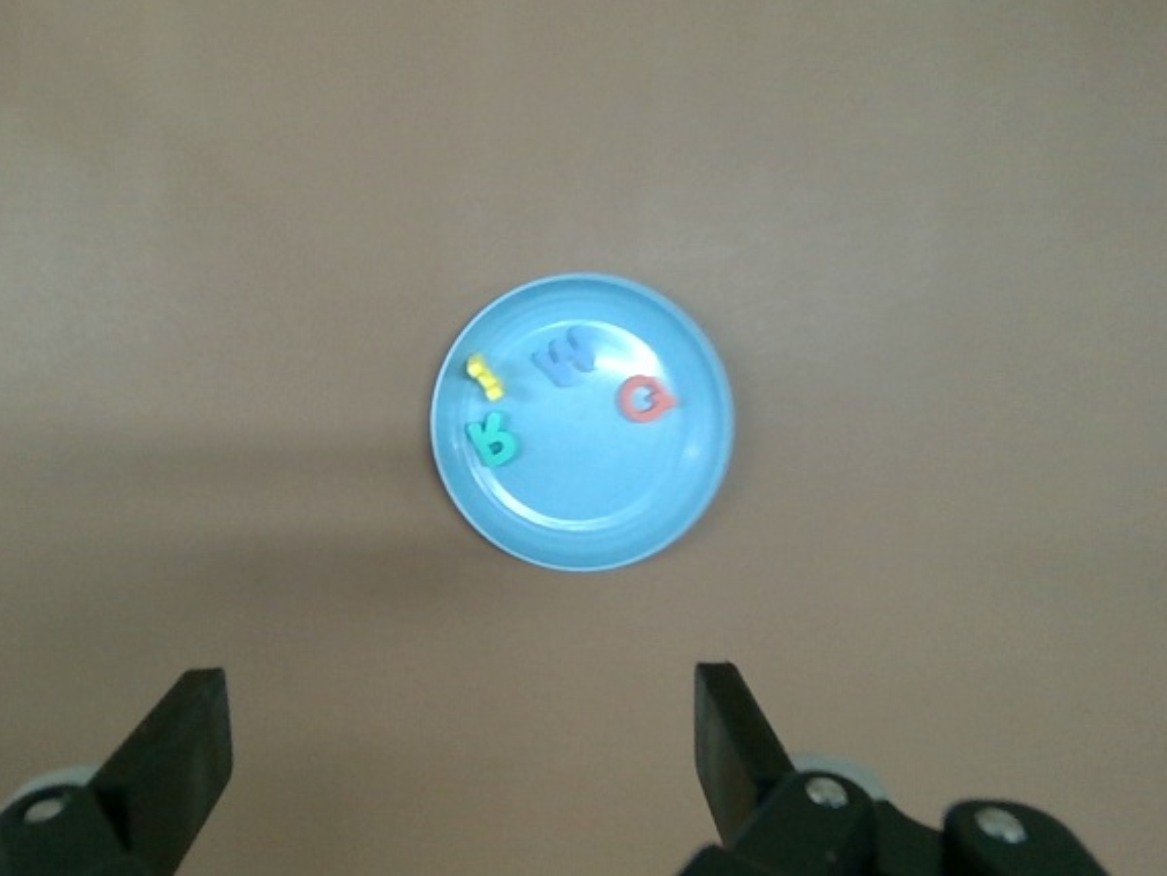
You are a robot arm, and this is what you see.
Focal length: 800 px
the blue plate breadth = 20 centimeters
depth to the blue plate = 55 centimeters
